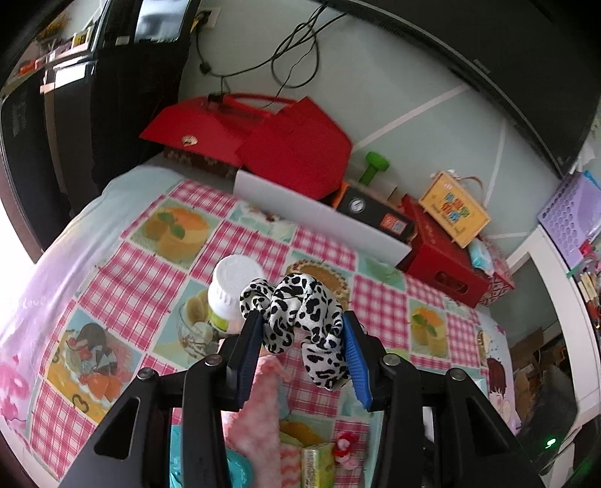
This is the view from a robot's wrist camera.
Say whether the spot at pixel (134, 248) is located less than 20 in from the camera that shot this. yes
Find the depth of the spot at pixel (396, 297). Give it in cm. 40 cm
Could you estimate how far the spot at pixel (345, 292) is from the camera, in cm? 37 cm
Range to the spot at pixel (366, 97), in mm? 515 mm
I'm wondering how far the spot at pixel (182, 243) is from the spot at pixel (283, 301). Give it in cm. 27 cm
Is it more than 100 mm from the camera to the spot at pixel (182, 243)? yes
